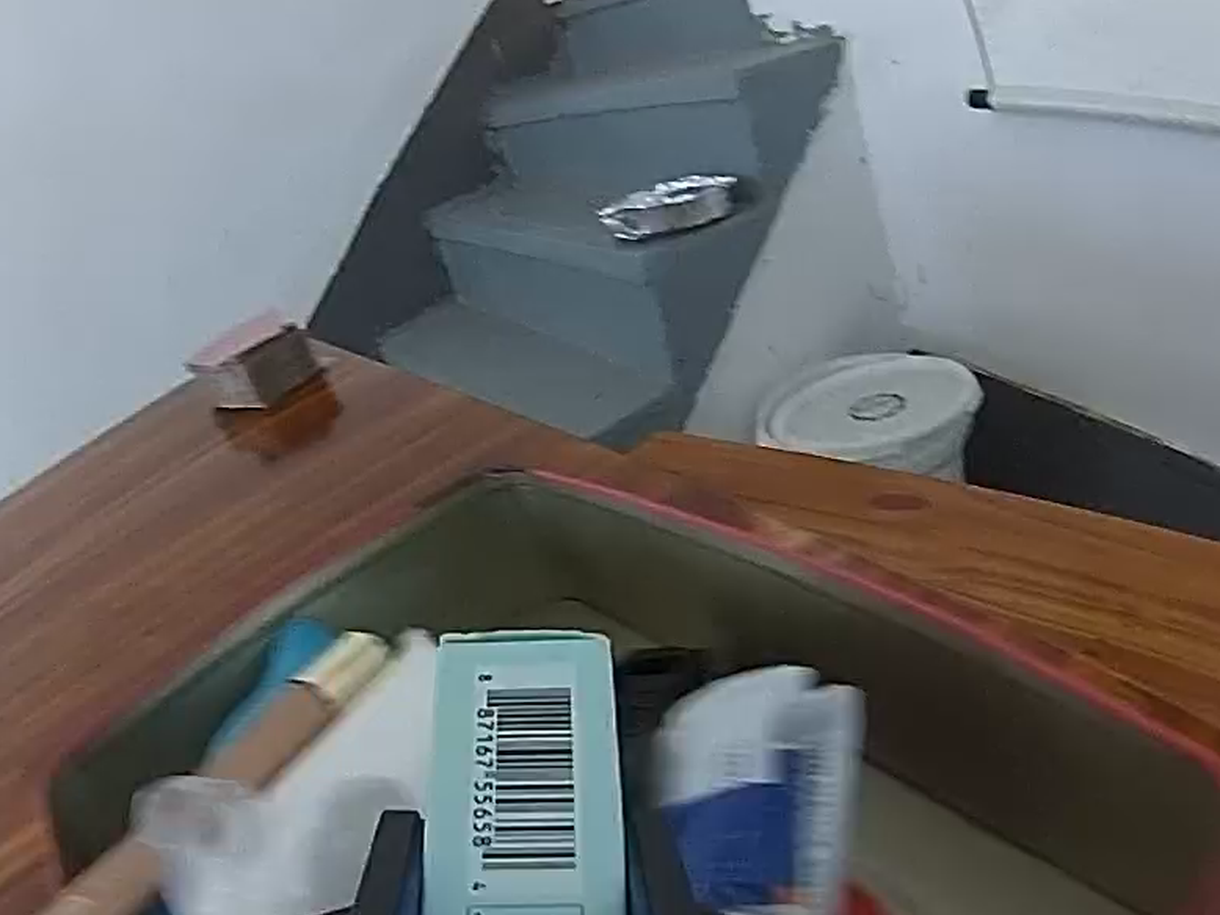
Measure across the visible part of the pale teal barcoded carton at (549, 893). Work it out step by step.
Real size ≈ 2.1 cm
Endpoints: (424, 893), (624, 893)
Size in pixels = 624 - 424 = 200 px
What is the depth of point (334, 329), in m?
2.009
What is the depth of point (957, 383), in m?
1.187
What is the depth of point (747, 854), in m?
0.153
